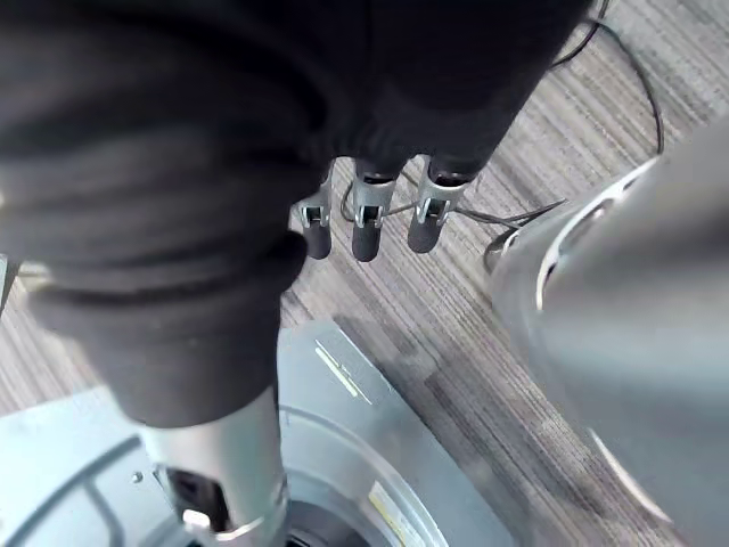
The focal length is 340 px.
What's farther from the viewpoint: the spot at pixel 548,415 or the spot at pixel 636,227?
A. the spot at pixel 548,415 B. the spot at pixel 636,227
Answer: A. the spot at pixel 548,415
is the spot at pixel 163,457 further away than 5 inches from cam
A. No B. Yes
Answer: A. No
Work out how far the spot at pixel 415,266 is from the camera's viewpoint.
A. 14.3 inches B. 23.9 inches
Answer: B. 23.9 inches
